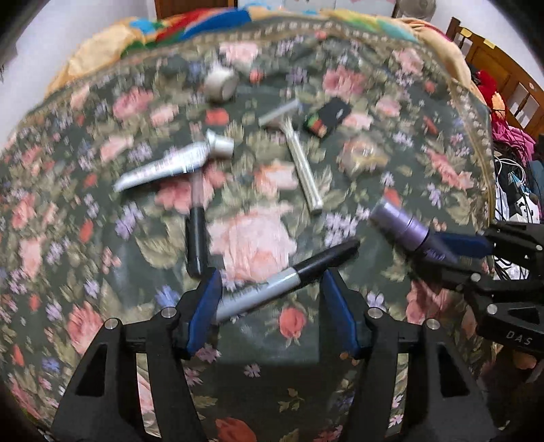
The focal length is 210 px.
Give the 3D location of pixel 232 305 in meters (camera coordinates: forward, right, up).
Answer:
(0.112, -0.023, -0.050)

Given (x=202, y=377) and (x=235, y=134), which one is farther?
(x=235, y=134)

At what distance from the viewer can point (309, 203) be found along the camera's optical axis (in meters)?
0.14

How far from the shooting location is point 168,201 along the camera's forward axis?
14.4 cm

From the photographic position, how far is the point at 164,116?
0.19 m

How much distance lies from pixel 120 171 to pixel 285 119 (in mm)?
166

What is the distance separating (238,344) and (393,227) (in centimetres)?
12.8

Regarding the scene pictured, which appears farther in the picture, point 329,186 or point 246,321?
point 329,186

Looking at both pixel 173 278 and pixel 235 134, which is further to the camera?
pixel 235 134

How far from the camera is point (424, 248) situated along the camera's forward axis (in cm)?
11.7

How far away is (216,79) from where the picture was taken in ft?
0.58

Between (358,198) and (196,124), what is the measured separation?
0.17 m

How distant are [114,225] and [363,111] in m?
0.28

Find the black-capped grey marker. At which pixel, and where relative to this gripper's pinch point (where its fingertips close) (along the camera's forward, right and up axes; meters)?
[282,279], offset (-0.014, 0.006, 0.000)

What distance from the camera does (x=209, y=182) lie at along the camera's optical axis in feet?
0.50

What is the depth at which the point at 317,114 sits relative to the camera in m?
0.18

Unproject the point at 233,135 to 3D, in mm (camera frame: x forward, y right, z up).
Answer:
(175, -35, 75)

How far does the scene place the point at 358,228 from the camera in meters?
0.14
